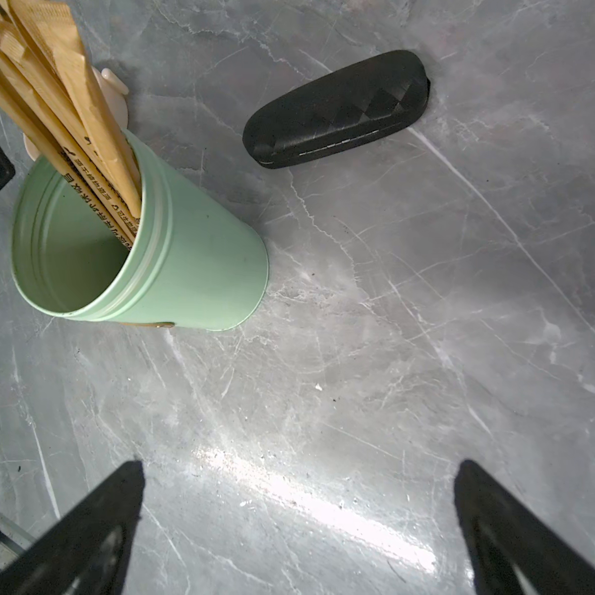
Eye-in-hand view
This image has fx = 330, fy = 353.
Work out how far left or right the container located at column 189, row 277 is from the claw. Report lengths in centimeters. No need to be exact. 6 centimeters left
What forward advance puts the fingertips level with the container? Report lengths in centimeters. No need to be exact. 13 centimeters
